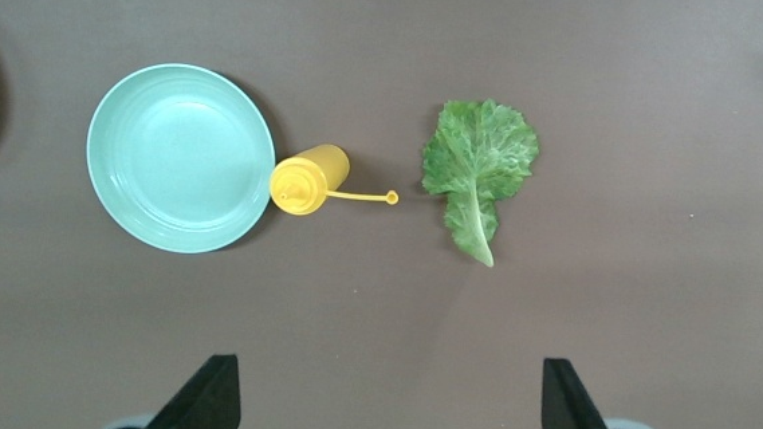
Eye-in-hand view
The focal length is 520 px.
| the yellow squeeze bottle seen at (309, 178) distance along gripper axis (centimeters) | 25.7 |
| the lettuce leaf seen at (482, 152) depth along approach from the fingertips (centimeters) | 38.3 |
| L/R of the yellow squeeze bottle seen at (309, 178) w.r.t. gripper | left |
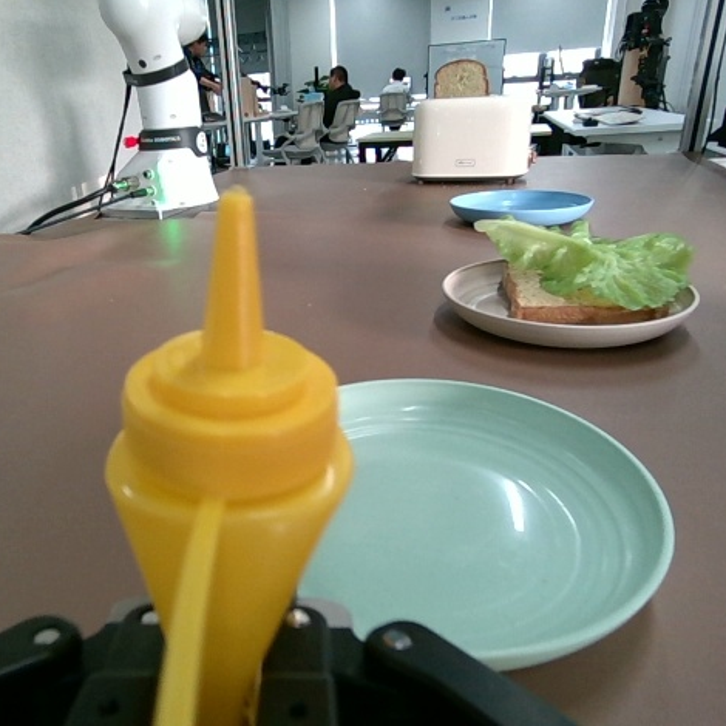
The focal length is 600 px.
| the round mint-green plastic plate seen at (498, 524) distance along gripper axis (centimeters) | 10.3 |
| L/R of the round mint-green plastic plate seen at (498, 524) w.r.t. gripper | right |
